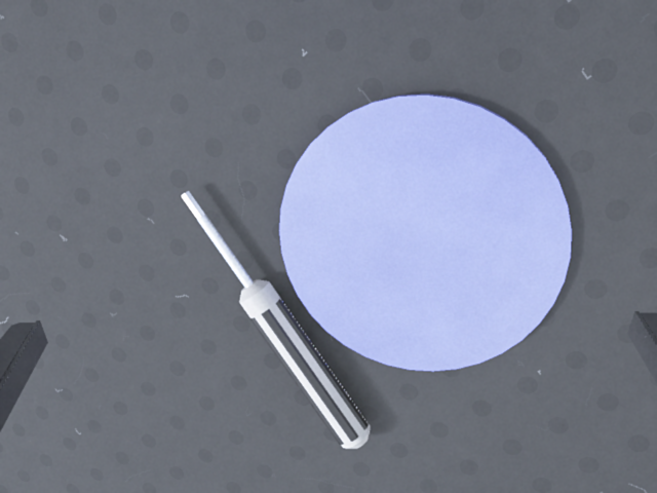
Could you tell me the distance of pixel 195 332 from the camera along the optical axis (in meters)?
0.25

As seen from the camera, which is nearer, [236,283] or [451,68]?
[451,68]

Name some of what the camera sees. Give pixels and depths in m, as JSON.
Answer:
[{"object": "coaster", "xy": [425, 232], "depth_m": 0.208}, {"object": "screwdriver", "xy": [294, 347], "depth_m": 0.225}]

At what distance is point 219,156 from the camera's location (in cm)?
22.2

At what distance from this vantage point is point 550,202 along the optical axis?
19.5cm

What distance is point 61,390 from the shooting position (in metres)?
0.28

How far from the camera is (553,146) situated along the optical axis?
19.3 cm

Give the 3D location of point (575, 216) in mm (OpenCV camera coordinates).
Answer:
(78, -10, 198)

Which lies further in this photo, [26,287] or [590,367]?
[26,287]

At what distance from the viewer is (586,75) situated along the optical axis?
0.18 metres

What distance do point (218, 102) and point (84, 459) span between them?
181mm

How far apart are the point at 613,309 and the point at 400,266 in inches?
2.76

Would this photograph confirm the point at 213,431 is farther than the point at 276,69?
Yes

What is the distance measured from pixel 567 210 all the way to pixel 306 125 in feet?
0.29

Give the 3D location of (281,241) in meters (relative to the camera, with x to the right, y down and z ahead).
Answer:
(-0.017, -0.002, 0.222)

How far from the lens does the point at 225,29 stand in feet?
0.68

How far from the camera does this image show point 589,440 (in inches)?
8.76
